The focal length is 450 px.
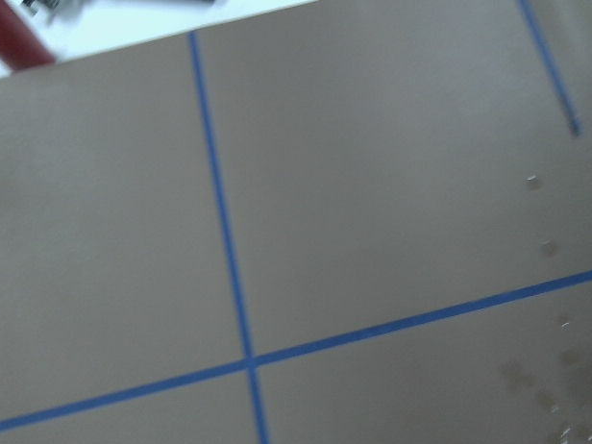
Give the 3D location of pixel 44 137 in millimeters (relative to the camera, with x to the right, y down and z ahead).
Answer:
(-285, -95, 505)

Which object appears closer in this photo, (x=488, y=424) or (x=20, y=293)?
(x=488, y=424)

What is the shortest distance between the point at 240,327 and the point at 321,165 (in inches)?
7.48

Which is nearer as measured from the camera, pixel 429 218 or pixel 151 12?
pixel 429 218

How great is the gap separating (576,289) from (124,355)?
0.453m

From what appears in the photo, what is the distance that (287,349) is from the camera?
438mm

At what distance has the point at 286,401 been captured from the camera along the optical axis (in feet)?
1.399

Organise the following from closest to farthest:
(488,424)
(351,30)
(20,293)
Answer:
(488,424) → (20,293) → (351,30)

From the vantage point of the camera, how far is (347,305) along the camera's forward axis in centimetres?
44.7

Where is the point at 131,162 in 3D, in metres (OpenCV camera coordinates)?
(-0.182, -0.065, 0.493)

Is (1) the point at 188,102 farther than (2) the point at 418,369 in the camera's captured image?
Yes

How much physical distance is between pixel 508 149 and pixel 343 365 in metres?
0.288

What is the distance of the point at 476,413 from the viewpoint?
1.370 ft

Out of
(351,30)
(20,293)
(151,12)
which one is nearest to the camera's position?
(20,293)

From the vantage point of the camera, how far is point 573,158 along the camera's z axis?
0.477m

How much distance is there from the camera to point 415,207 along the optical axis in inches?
18.50

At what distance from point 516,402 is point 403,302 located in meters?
0.137

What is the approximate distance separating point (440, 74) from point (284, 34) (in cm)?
18.6

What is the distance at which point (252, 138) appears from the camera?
0.496 m

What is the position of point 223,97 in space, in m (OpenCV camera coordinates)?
(-0.083, -0.142, 0.510)

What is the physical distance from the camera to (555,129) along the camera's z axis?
0.486 metres

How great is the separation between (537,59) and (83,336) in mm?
577

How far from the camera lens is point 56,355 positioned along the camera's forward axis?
0.445 m
